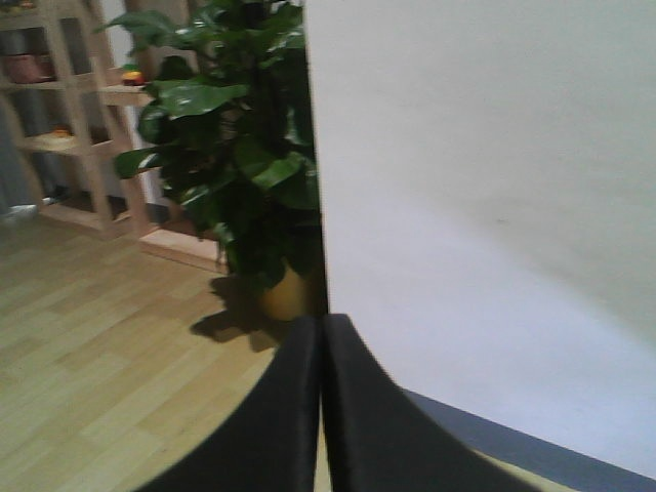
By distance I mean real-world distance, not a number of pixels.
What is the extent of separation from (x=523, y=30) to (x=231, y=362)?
123.2 cm

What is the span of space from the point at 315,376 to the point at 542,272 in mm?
945

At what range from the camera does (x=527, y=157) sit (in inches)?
35.32

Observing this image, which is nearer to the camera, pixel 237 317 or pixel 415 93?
pixel 415 93

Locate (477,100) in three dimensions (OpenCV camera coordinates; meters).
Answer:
(0.284, -0.217, 0.907)

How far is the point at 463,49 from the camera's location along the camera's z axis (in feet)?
2.933

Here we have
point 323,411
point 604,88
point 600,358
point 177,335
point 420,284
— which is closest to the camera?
point 323,411

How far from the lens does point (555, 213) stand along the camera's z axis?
0.904m

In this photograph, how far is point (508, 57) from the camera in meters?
0.867

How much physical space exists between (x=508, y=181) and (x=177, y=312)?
54.38 inches

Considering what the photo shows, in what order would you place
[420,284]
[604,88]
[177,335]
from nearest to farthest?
[604,88] < [420,284] < [177,335]

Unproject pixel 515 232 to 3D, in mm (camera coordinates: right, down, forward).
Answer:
(365, 17, 943)

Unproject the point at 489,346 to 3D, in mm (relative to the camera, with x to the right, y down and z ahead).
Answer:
(348, 251, 1035)

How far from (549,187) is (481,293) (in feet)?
0.809

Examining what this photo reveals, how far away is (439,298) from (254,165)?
1.723ft

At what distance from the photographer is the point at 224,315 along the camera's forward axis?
6.111ft

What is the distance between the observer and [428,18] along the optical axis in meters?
0.907

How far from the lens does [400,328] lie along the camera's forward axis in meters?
1.135

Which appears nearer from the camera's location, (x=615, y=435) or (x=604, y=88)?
(x=604, y=88)

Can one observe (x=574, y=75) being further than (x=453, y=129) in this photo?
No

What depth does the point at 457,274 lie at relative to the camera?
1023mm

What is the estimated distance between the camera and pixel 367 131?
1.013m

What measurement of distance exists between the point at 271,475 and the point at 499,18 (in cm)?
93.2
